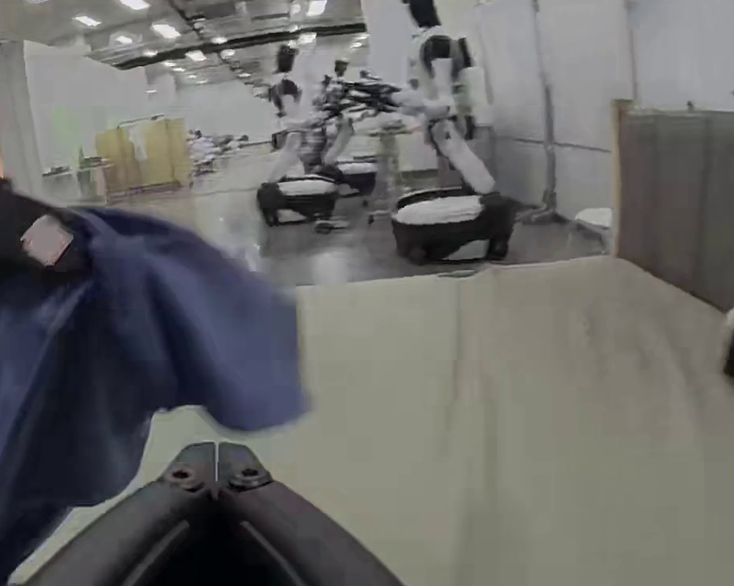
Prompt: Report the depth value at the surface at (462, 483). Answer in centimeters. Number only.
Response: 44.3

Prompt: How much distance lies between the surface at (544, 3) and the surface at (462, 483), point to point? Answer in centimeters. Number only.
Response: 331.6

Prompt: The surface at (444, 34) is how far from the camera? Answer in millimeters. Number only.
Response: 2152

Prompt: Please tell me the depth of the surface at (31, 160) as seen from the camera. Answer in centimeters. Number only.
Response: 534.5

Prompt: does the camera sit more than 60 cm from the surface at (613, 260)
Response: yes

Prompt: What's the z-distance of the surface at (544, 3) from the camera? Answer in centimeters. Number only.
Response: 265.7

